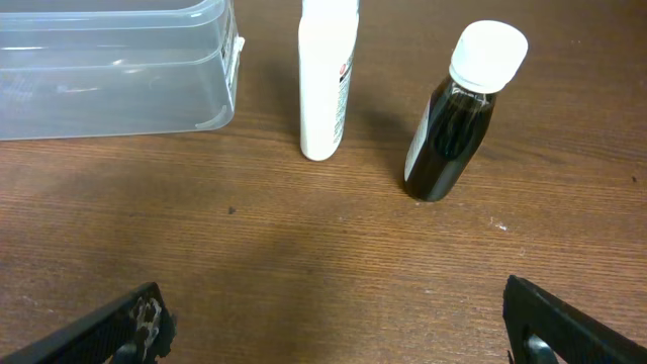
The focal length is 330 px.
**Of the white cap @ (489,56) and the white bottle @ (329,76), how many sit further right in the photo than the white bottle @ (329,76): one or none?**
One

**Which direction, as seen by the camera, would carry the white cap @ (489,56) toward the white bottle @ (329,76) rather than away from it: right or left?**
Left

